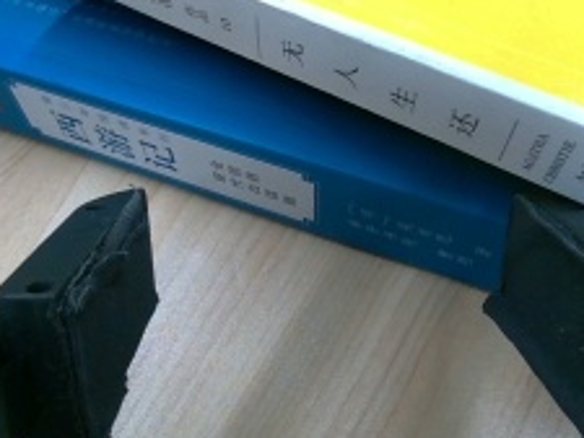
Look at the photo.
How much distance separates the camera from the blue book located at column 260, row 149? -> 0.125 metres
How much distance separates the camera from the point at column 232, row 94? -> 0.131 metres
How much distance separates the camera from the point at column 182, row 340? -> 0.133 metres
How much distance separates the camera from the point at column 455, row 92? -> 0.096 metres
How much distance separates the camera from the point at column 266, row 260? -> 0.142 metres
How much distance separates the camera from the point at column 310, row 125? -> 0.125 metres
